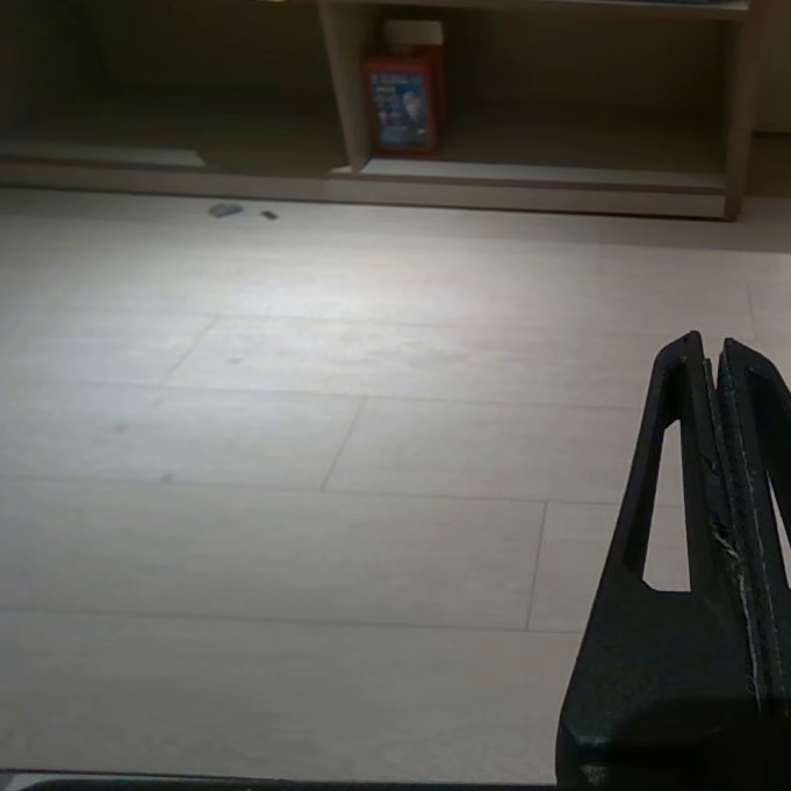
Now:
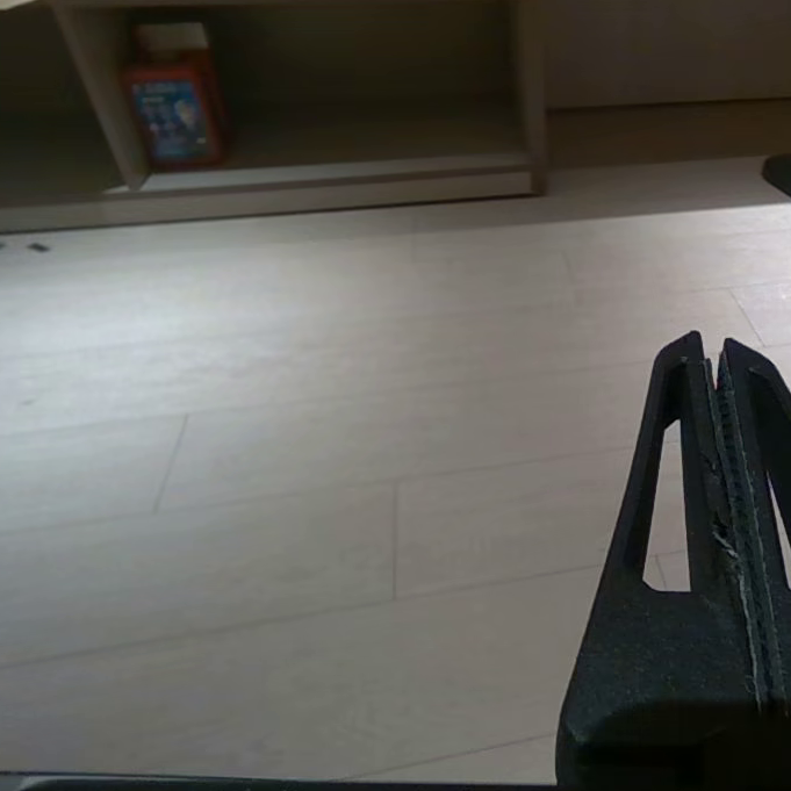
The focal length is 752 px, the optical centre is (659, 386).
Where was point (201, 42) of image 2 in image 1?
[437, 40]
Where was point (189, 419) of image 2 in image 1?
[367, 402]
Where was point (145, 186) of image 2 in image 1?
[366, 169]
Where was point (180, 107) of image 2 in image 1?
[408, 98]
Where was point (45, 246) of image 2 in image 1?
[275, 215]
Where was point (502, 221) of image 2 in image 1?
[688, 243]
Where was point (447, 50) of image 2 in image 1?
[661, 64]
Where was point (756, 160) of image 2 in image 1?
out of view
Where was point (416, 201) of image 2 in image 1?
[607, 212]
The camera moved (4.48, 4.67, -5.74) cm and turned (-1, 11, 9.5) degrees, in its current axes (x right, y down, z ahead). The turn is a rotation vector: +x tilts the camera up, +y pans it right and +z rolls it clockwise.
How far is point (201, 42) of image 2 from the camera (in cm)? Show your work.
Same point in image 1: (437, 40)
Lens distortion: small
With the camera's turn undone = (437, 40) rotated by (1, -11, -9.5) degrees = (203, 51)
Shift in y = 51 - 42 = 9 px, too small to triangulate
Depth ≈ 154.5 cm
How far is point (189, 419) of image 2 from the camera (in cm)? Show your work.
Same point in image 1: (367, 402)
Lens distortion: small
With the camera's turn undone = (367, 402) rotated by (1, -11, -9.5) degrees = (193, 455)
Shift in y = 455 - 419 = 36 px
Pixels from centre = 455 - 386 = 69 px
Depth = (focal length · move down - pixels from centre · move ahead) / shift = (752 · 4.67 - 69 · (-5.74)) / 36 = (3511.84 - (-396.06)) / 36 = 3907.9 / 36 = 108.6 cm
